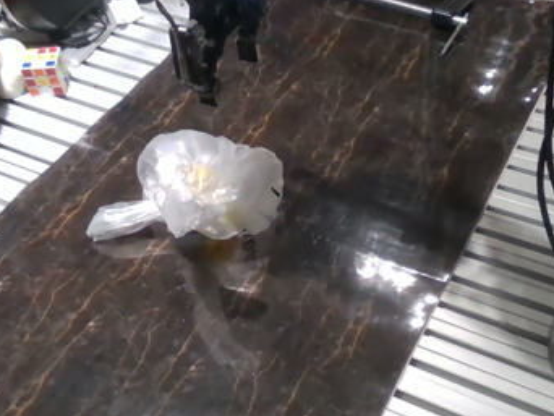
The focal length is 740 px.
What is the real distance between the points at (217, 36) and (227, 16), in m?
0.022
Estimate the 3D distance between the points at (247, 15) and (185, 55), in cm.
9.7
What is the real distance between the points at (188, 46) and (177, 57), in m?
0.023
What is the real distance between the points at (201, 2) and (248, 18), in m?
0.084
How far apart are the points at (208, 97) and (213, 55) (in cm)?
5.1
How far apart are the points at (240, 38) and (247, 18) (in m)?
0.050
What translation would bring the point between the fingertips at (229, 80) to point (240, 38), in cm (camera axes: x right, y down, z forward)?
1.2, -4.9, 0.7
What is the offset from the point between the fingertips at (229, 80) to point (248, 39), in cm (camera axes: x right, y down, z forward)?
2.2, -4.6, 0.3
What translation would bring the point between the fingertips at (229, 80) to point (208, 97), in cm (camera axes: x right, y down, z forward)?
-1.7, 2.8, -4.2
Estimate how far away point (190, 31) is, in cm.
72.0
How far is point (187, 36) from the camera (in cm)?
72.0
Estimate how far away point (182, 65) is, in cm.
75.8
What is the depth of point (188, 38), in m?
0.720
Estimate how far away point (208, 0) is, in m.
0.722
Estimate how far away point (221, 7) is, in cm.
75.4
